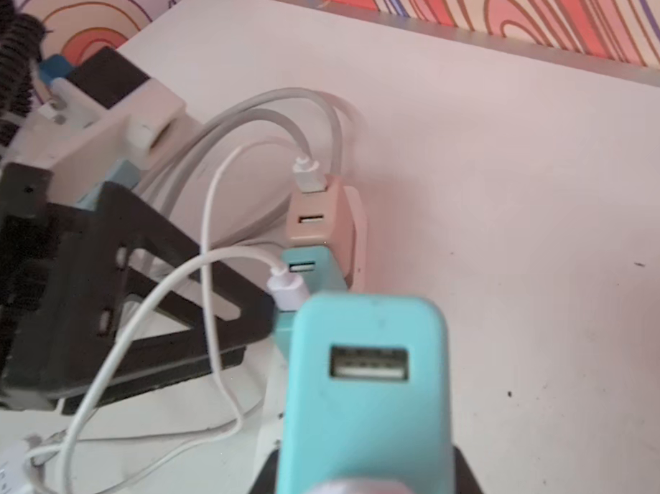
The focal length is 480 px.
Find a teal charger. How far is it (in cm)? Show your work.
Location: (337, 442)
Edge pixels: (282, 443), (452, 454)
Span in the image = √((452 − 282)² + (454 − 443)²) = 170 px
Actual span ≈ 2.6 cm
Distance from the camera = focal length × actual span / span in the image = 480 × 2.6 / 170 = 7.3 cm
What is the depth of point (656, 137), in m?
0.294
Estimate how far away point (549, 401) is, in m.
0.219
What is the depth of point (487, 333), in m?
0.247
